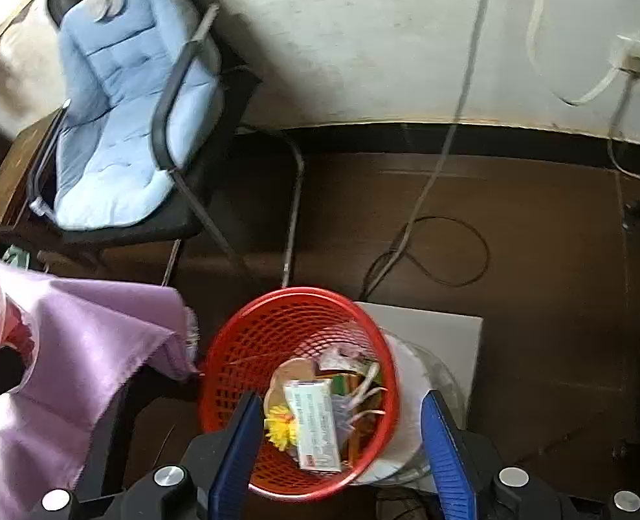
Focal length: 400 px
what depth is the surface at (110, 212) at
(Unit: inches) 29.6in
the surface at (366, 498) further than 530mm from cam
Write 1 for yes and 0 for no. 1
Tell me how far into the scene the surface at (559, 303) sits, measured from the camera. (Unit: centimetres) 79.7cm
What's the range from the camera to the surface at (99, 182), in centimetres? 82.4cm
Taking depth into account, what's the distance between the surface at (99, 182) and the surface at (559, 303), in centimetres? 110.2cm
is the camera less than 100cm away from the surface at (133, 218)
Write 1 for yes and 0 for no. 1
